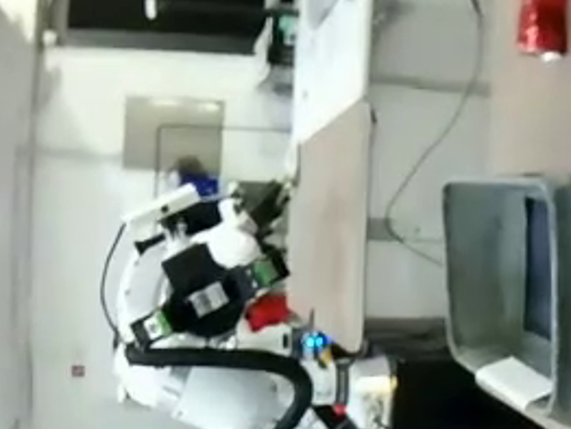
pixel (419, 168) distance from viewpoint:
3.0 m
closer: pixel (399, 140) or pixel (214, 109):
pixel (399, 140)
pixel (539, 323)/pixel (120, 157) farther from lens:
pixel (120, 157)
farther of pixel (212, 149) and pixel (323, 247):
pixel (212, 149)
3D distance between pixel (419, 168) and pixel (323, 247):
0.9 m
